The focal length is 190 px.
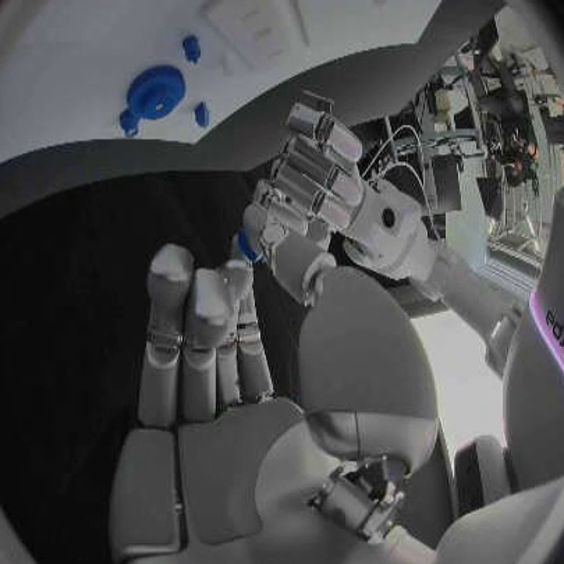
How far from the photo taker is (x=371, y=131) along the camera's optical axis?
3.603 ft

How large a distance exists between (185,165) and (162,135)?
167 millimetres

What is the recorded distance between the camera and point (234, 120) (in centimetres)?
28.6

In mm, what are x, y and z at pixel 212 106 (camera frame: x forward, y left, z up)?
(210, 95, 199)

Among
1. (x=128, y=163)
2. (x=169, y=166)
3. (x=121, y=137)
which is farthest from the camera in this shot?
(x=169, y=166)

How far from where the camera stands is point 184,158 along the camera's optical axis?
12.97 inches

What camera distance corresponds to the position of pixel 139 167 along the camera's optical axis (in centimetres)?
25.5

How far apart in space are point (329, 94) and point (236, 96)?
0.637 ft

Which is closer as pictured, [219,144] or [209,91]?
[209,91]

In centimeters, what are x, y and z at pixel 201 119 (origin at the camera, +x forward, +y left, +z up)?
(19.9, 10.4, 17.3)

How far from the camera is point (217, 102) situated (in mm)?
207

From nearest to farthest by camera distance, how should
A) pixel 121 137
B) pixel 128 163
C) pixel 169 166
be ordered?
pixel 121 137 → pixel 128 163 → pixel 169 166

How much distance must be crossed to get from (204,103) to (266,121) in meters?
0.187

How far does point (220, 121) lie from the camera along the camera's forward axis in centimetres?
26.0

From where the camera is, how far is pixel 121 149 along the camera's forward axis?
7.03 inches

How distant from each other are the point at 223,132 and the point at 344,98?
263mm

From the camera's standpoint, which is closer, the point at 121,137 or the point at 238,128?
the point at 121,137

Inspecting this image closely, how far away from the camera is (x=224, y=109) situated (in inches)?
9.09

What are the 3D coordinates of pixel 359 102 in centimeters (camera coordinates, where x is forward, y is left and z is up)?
(35.3, -19.0, 34.5)

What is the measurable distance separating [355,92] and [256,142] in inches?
10.50

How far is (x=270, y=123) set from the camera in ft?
1.178

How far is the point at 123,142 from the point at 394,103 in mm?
612
